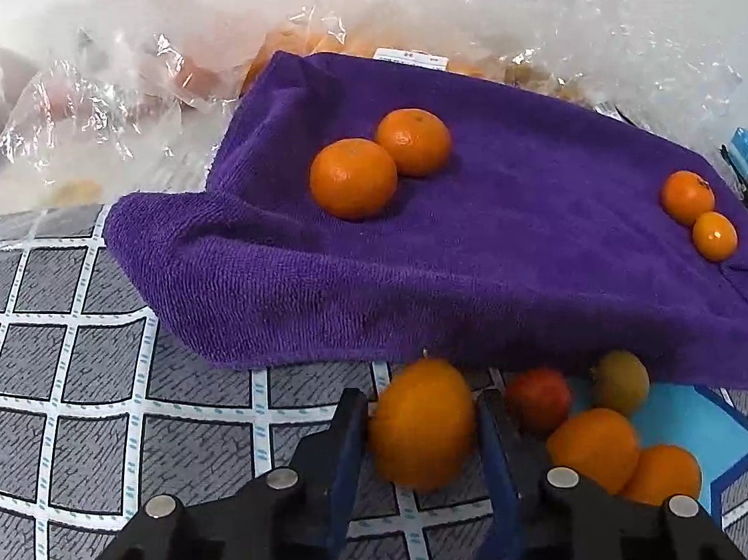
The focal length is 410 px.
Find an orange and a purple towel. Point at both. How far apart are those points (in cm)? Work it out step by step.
Orange: pixel (351, 175), depth ≈ 16.7 cm
Purple towel: pixel (540, 250), depth ≈ 19.5 cm
Difference across the image ≈ 9.2 cm
Depth difference = 19.5 − 16.7 = 2.8 cm
Straight-line distance = √(difference across the image² + depth difference²) = √(9.2² + 2.8²) = 9.6 cm
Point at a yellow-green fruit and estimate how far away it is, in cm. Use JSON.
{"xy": [622, 382], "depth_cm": 13.5}
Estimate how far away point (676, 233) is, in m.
0.242
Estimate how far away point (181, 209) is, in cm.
11.0
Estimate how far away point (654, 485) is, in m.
0.105
